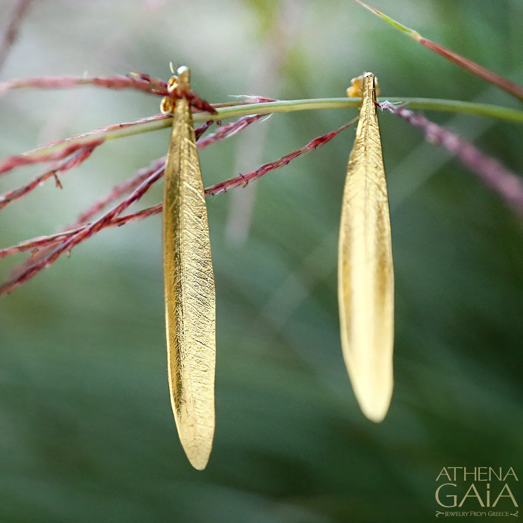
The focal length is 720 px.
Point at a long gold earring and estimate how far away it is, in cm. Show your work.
Position in the image: (186, 283)
Edges: (180, 67), (199, 468)
Size in pixels = √((199 - 180)² + (468 - 67)²) = 401 px
Real size ≈ 5.7 cm
Depth = focal length · real size / size in pixels = 720 · 5.7 / 401 = 10.2 cm
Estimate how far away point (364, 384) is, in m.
0.09
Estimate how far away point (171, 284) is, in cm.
10.0
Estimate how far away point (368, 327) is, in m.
0.09
